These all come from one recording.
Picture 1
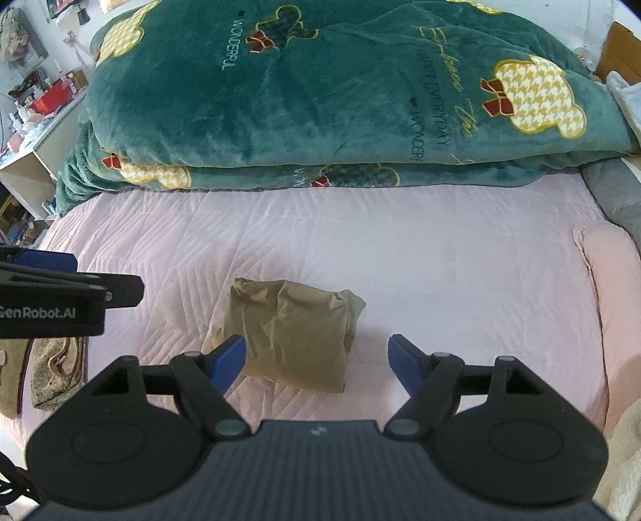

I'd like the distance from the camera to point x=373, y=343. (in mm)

Roughly 429 millimetres.

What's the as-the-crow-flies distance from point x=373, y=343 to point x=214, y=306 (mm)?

Roughly 273 millimetres.

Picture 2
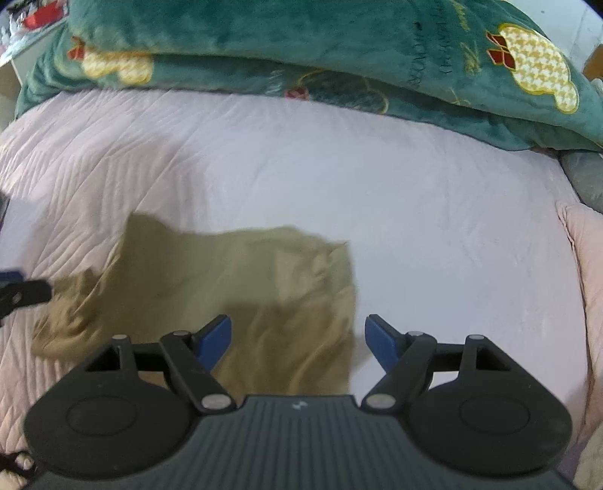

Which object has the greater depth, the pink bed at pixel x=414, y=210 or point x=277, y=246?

The pink bed at pixel x=414, y=210.

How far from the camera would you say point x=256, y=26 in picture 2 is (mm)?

Roughly 320 millimetres.

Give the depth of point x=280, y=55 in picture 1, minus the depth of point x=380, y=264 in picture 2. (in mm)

147 millimetres.

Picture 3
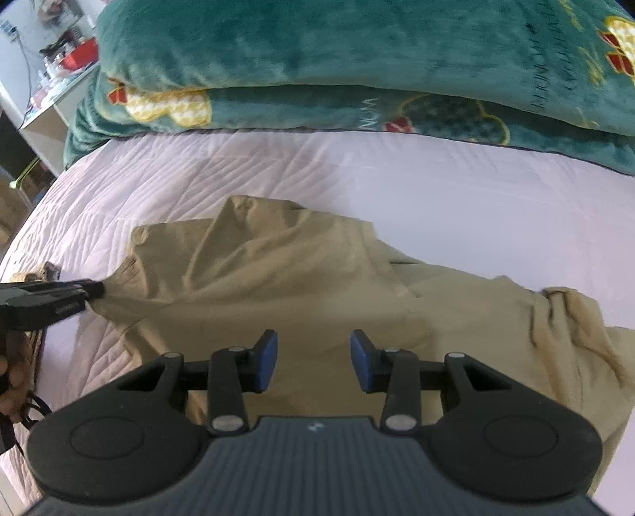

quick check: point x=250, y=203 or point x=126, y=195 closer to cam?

Point x=250, y=203.

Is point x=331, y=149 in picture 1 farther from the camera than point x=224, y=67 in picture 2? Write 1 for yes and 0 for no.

1

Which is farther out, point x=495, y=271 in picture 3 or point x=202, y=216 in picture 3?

Point x=202, y=216 in picture 3.

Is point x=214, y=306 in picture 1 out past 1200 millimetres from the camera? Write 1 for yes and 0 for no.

0

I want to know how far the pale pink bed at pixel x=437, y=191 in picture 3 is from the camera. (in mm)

Roughly 313 millimetres.

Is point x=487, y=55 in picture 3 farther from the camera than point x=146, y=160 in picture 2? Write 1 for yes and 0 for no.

0

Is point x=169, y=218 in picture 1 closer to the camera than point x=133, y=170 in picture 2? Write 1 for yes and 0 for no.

0

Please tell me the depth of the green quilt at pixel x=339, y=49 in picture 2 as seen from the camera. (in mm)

Roughly 342 millimetres.

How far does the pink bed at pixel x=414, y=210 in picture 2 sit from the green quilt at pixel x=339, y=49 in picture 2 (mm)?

Roughly 272 millimetres.

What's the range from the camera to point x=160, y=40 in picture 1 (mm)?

Roughly 420 millimetres.

